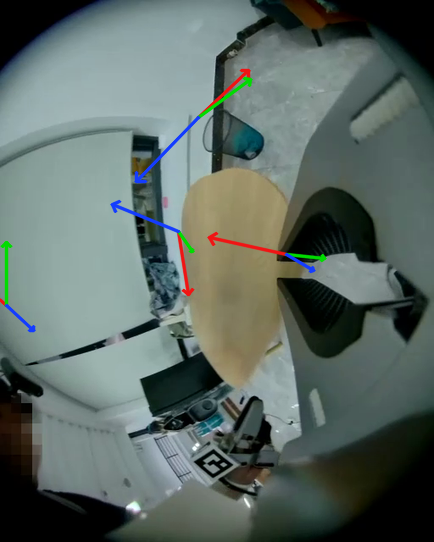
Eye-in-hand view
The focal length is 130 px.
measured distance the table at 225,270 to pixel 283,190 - 0.541 metres
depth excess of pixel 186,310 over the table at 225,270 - 0.765 metres
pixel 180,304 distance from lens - 1.011 metres
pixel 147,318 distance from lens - 1.280 metres
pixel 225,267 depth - 0.352 metres
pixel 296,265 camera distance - 0.191 metres
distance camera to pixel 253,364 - 0.351 metres
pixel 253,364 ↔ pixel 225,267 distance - 0.333 metres
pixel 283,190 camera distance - 0.530 metres
